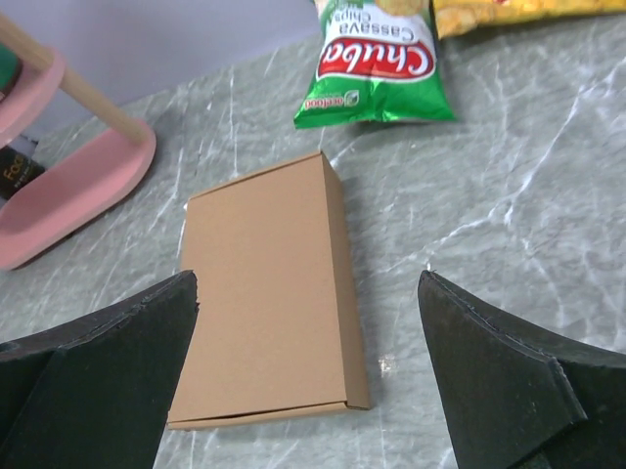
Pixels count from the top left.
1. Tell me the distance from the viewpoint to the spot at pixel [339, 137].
approximately 508 mm
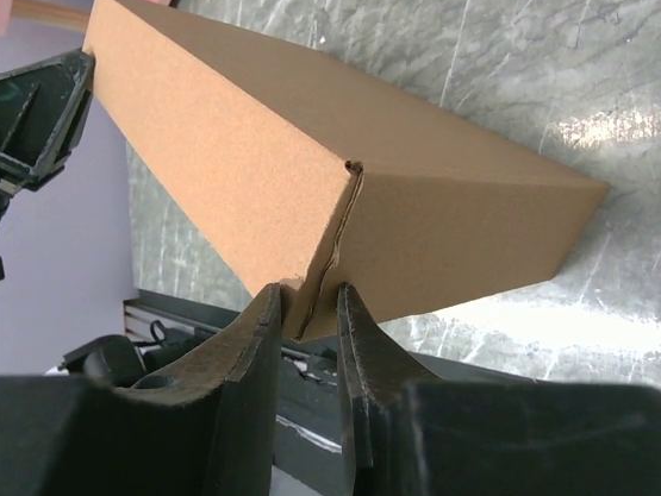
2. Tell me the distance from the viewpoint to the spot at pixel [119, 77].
approximately 255 mm
